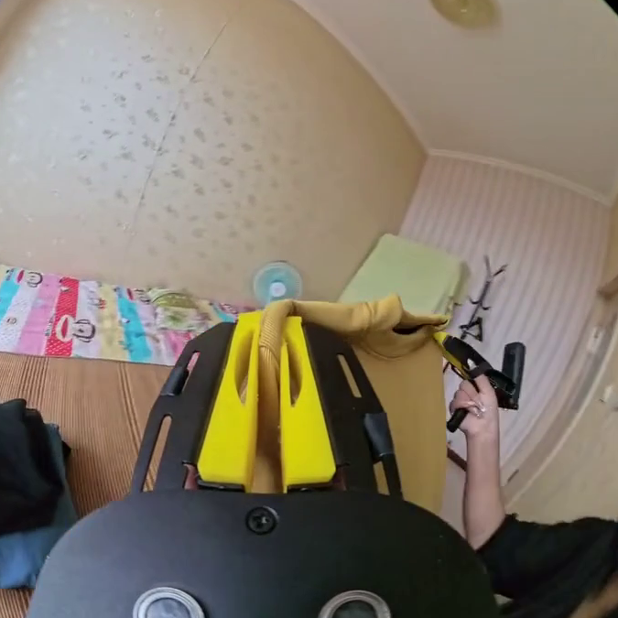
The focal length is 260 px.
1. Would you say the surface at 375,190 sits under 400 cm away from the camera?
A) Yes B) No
A
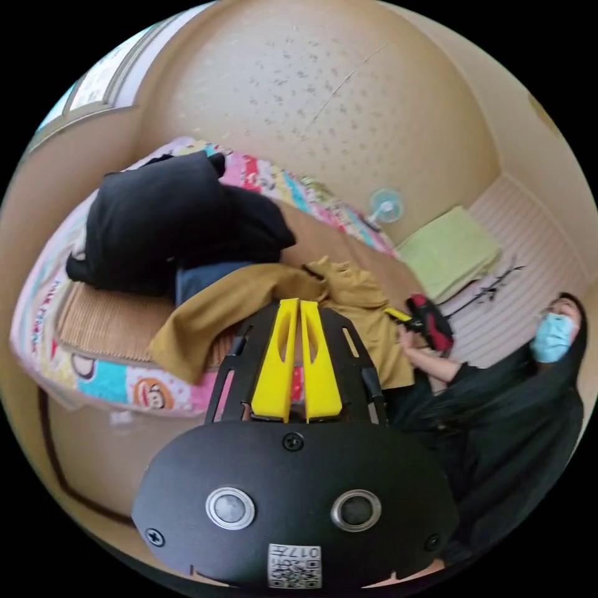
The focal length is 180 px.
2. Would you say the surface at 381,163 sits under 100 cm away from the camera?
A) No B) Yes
A
